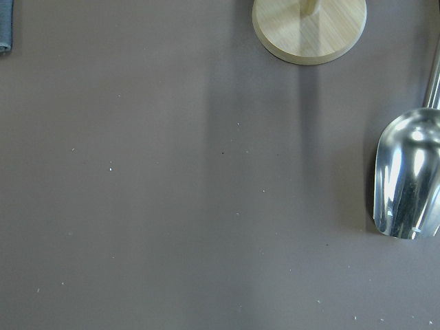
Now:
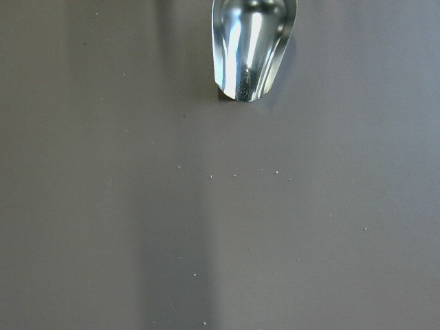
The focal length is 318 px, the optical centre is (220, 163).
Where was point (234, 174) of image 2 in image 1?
[382, 319]
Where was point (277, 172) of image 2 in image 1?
[430, 322]
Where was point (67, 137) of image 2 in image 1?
[196, 251]
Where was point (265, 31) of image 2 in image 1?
[428, 170]
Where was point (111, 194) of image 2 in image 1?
[240, 322]
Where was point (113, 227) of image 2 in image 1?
out of view
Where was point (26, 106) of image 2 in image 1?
[155, 210]
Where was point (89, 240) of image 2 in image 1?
out of view
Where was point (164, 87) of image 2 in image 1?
[306, 210]
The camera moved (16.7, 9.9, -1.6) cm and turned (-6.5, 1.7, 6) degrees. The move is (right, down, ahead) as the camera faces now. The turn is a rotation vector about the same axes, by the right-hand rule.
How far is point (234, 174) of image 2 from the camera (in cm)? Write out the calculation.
Same point in image 1: (382, 319)
Lens distortion: small
Corrected for the turn = (382, 319) rotated by (6.5, -1.7, -6) degrees = (376, 259)
Parallax in x = 376 - 234 = 142 px
Pixels from centre = 376 - 220 = 156 px
Depth = (focal length × move right - pixels from centre × move ahead) / parallax = (318 × 16.7 - 156 × (-1.6)) / 142 = (5310.6 - (-249.6)) / 142 = 5560.2 / 142 = 39.2 cm
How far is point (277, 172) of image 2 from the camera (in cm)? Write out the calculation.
Same point in image 1: (430, 322)
Lens distortion: small
Corrected for the turn = (430, 322) rotated by (6.5, -1.7, -6) degrees = (421, 256)
Parallax in x = 421 - 277 = 144 px
Pixels from centre = 421 - 220 = 201 px
Depth = (focal length × move right - pixels from centre × move ahead) / parallax = (318 × 16.7 - 201 × (-1.6)) / 144 = (5310.6 - (-321.6)) / 144 = 5632.2 / 144 = 39.1 cm
